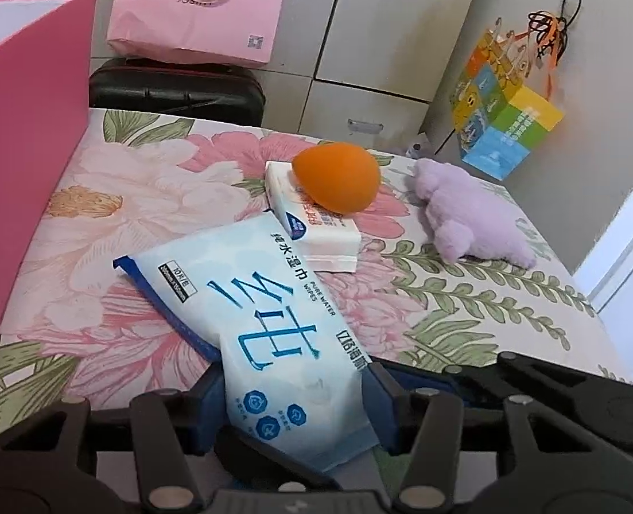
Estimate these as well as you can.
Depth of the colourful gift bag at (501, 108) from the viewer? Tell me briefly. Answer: Around 665 mm.
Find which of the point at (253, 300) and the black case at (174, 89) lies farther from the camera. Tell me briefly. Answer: Looks like the black case at (174, 89).
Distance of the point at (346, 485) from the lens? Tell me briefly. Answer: Its depth is about 147 mm.
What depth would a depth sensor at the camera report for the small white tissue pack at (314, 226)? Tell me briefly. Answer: Around 230 mm.
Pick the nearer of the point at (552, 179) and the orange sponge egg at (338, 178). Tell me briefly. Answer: The nearer one is the orange sponge egg at (338, 178).
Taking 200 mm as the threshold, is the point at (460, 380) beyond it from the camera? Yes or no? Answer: no
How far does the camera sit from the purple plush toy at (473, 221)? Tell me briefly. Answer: I'd estimate 271 mm.
